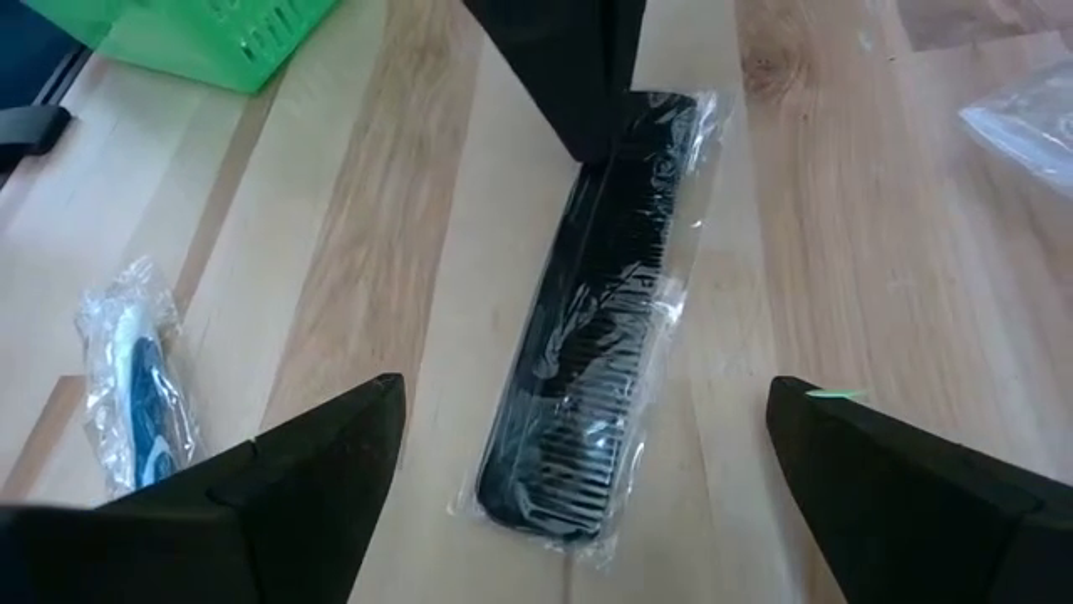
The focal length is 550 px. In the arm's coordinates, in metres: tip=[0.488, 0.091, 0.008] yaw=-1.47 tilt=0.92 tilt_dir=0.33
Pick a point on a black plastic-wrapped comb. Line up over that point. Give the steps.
Black plastic-wrapped comb: at (560, 430)
Where the gripper would land: (603, 423)
Offset right in the picture ≈ -0.010 m
Offset up in the picture ≈ -0.001 m
Picture right, in the arm's axes = (cos(yaw), sin(yaw)) = (cos(-1.47), sin(-1.47)) = (0.101, -0.995)
Picture up, in the arm's axes = (-sin(yaw), cos(yaw)) = (0.995, 0.101)
Move = offset right * picture right + offset up * picture up = -0.010 * (0.101, -0.995) + (-0.001) * (0.995, 0.101) = (-0.002, 0.010) m
Goal = tip + move = (0.488, 0.091) + (-0.002, 0.010) = (0.486, 0.101) m
Length of the move = sqrt((-0.002)^2 + 0.010^2) = 0.010 m
Lined up already (within 0.02 m)? 0.010 < 0.02, so yes
